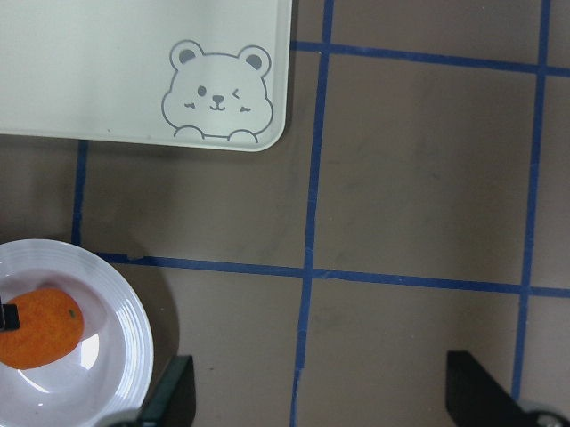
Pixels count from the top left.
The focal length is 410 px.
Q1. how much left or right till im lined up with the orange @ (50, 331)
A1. 0.224 meters left.

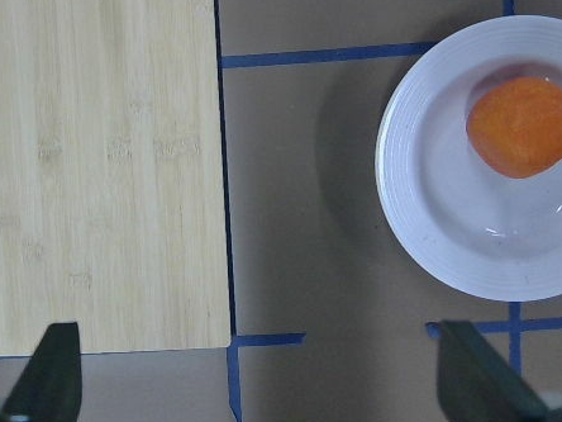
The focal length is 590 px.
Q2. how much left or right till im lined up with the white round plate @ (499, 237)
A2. 0.222 meters right.

